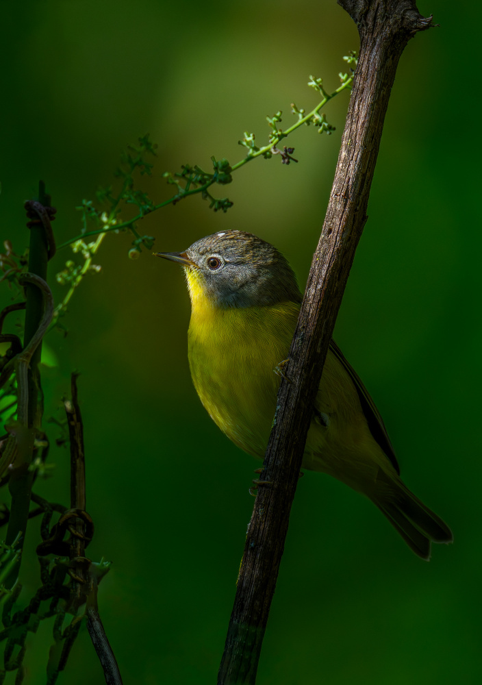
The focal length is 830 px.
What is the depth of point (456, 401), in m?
0.247
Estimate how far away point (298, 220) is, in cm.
25.1
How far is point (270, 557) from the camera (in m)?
0.157
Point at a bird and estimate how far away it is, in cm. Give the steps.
Pixel: (250, 383)
Edge pixels: (184, 252), (428, 559)
Span in the image = √((428 − 184)² + (559 − 252)²) = 392 px
True span ≈ 10.2 cm
Distance = focal length × true span / span in the image = 830 × 10.2 / 392 = 21.6 cm
